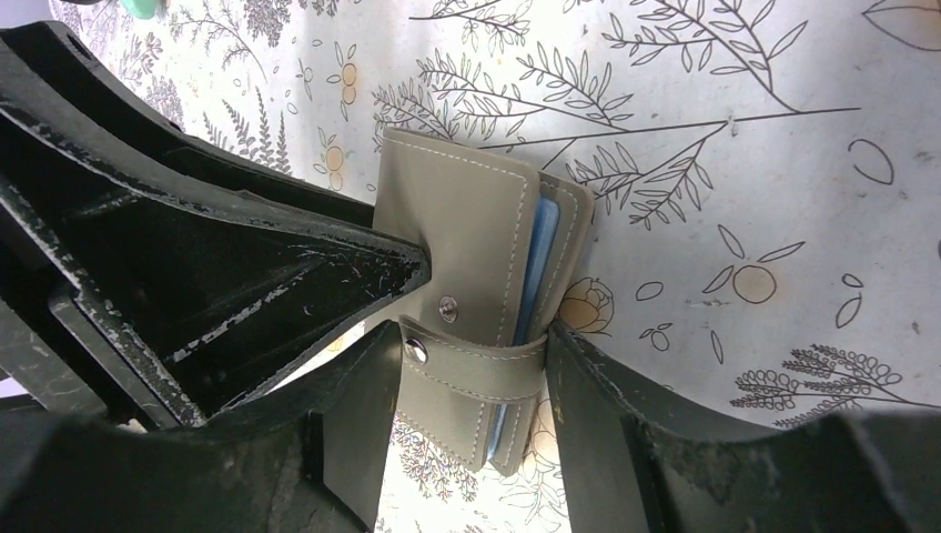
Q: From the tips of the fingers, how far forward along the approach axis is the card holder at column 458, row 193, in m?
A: 0.030 meters.
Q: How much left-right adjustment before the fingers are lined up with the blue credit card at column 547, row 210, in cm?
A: Just about 2.1 centimeters to the right.
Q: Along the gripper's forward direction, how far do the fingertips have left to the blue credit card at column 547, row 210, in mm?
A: 17 millimeters ahead.
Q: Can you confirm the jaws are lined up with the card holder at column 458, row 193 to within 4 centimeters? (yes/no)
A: Yes
